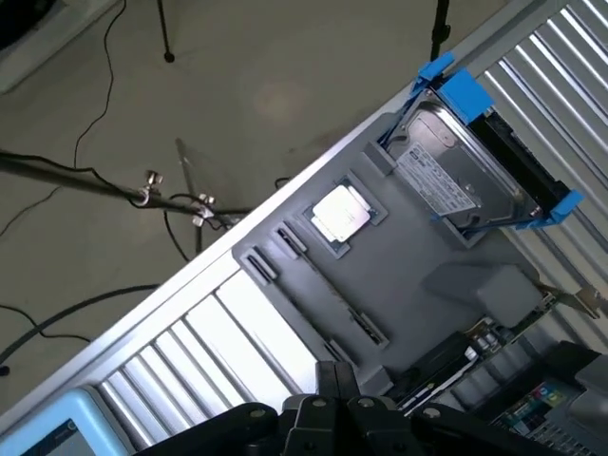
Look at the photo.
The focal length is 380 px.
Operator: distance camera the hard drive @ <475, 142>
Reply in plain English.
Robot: Seen from the camera, the hard drive @ <475, 142> lies at a depth of 21.0 centimetres.
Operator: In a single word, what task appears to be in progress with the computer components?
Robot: Disassembly
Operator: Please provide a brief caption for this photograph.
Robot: Computer parts on a roller conveyor
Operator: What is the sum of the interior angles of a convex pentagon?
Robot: The interior angles of a convex pentagon sum to 540 degrees.
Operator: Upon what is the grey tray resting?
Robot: The grey tray is resting on a surface of metal rollers.
